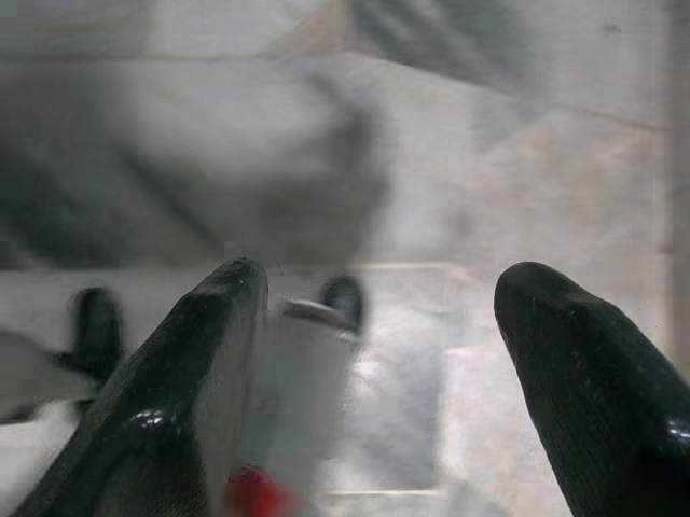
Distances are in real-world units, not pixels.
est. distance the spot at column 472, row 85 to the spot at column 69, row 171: 75 cm
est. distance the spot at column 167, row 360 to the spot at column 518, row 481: 72 cm
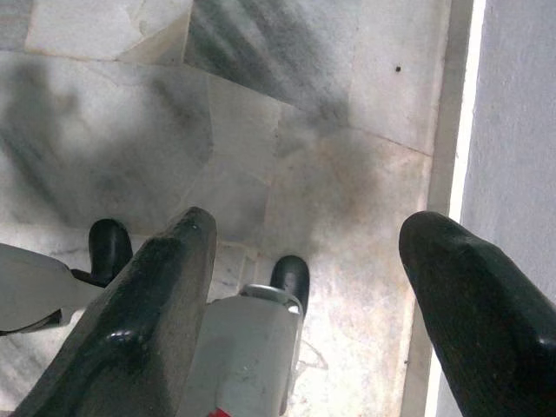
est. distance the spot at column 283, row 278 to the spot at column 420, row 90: 43 cm
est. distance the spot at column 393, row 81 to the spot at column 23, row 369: 84 cm
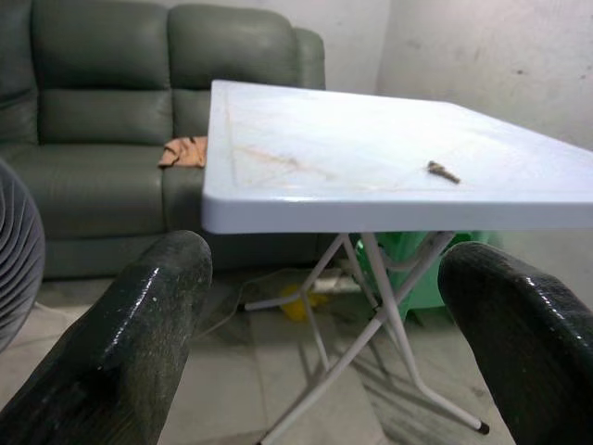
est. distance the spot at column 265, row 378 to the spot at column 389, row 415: 34 cm
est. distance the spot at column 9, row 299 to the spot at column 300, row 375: 81 cm
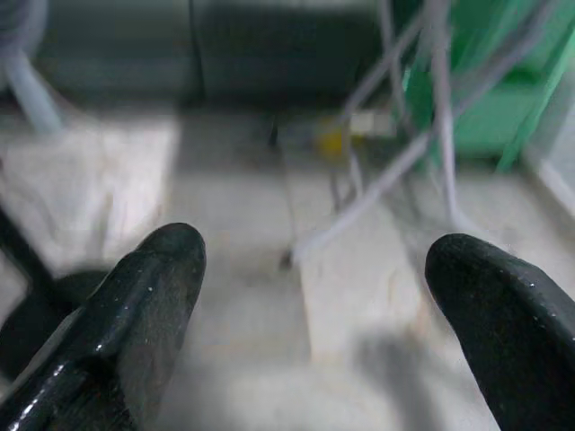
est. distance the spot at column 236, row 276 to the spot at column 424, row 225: 54 cm
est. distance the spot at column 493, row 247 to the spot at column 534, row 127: 125 cm
